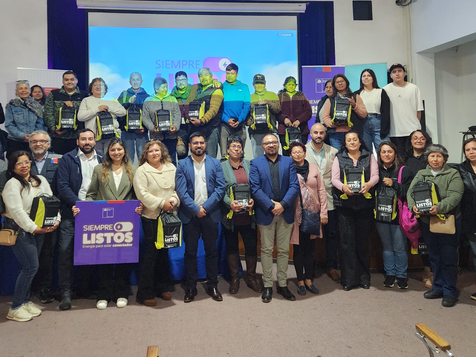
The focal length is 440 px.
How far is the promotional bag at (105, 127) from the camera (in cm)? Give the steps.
Endpoints: (105, 111), (105, 139)
Actual size: about 35.8 cm
Apparent size = 139 - 111 = 28 px
Distance = focal length * actual size / apparent size = 440 * 35.8 / 28 = 562.6 cm
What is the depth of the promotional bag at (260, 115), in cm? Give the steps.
Endpoints: (262, 103), (262, 129)
Actual size: about 34.3 cm
Apparent size = 129 - 103 = 26 px
Distance = focal length * actual size / apparent size = 440 * 34.3 / 26 = 580.5 cm
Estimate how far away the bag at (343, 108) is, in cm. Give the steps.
Endpoints: (339, 93), (339, 123)
Actual size: about 36.8 cm
Apparent size = 123 - 93 = 30 px
Distance = focal length * actual size / apparent size = 440 * 36.8 / 30 = 539.7 cm
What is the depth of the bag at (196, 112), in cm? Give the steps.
Endpoints: (202, 100), (202, 121)
Actual size: about 30.8 cm
Apparent size = 121 - 100 = 21 px
Distance = focal length * actual size / apparent size = 440 * 30.8 / 21 = 645.3 cm
